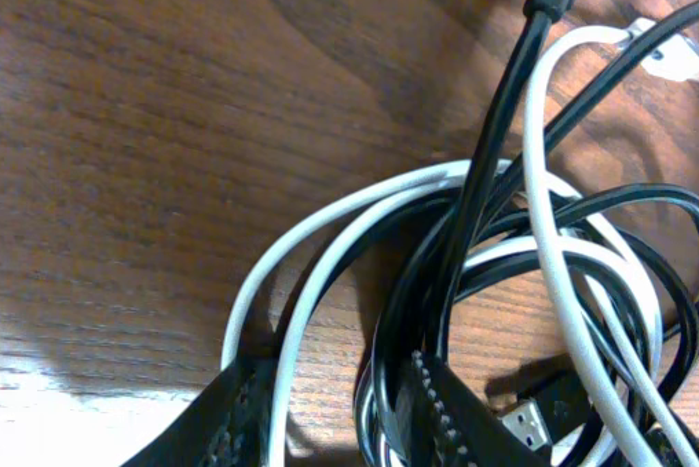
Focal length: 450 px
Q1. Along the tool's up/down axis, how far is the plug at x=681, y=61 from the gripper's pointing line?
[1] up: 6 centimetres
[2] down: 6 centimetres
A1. 1

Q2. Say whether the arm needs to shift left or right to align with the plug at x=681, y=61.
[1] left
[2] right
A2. 2

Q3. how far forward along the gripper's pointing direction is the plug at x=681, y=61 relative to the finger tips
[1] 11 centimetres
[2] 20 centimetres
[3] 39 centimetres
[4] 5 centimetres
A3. 4

